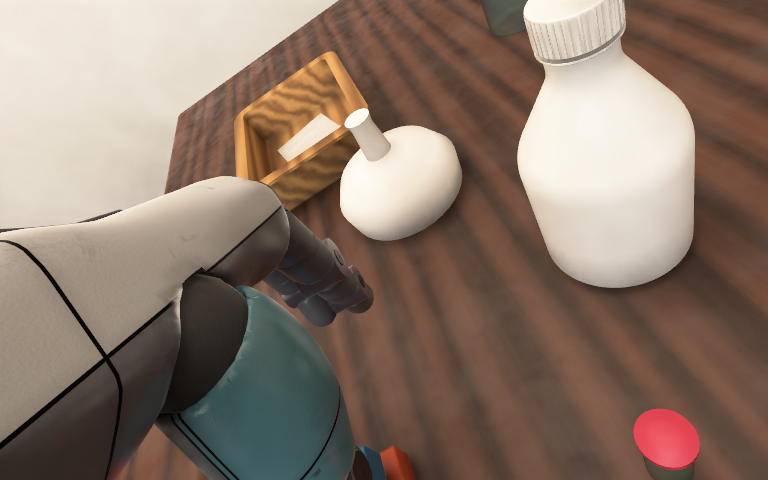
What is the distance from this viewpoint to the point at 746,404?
0.233 metres

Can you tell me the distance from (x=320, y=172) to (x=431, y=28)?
32.9cm

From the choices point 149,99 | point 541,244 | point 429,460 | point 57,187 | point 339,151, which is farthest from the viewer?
point 57,187

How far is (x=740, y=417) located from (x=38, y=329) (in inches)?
11.94

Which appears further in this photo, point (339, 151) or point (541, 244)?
point (339, 151)

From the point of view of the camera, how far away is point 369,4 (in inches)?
34.81

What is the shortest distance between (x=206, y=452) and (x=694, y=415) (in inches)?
10.31

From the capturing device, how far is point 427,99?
565mm

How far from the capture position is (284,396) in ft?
0.311

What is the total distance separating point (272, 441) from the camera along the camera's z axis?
0.094 m

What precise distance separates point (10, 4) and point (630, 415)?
174.8 cm

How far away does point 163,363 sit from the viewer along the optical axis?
0.078m

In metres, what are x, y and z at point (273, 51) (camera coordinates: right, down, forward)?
(-0.255, -0.434, 1.002)

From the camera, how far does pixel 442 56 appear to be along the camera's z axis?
614 millimetres

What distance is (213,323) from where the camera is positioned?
0.089m

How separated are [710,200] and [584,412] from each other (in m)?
0.177

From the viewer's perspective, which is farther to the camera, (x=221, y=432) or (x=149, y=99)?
(x=149, y=99)

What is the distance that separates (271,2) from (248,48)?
0.551 ft

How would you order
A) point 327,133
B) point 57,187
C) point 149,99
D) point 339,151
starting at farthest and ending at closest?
point 57,187, point 149,99, point 327,133, point 339,151

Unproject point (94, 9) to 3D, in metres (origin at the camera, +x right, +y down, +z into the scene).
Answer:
(-0.868, -0.691, 1.305)

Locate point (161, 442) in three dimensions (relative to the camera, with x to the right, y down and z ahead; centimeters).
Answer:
(-21.7, 19.7, 42.3)

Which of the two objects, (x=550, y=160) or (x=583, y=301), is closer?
(x=550, y=160)

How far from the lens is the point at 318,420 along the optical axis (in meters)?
0.101
